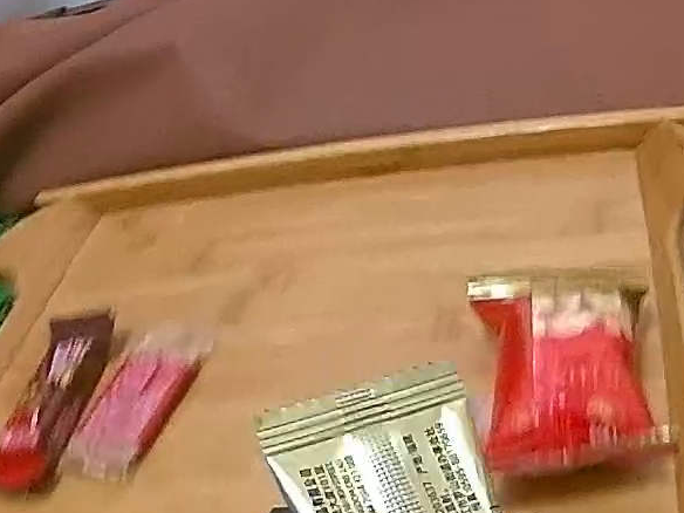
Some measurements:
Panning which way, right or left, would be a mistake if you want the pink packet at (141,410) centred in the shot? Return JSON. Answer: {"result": "right"}
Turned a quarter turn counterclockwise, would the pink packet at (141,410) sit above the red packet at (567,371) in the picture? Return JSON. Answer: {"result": "no"}
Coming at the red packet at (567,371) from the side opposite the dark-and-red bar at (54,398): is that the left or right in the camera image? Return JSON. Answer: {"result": "right"}
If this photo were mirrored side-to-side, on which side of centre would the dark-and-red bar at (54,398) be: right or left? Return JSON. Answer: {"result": "right"}
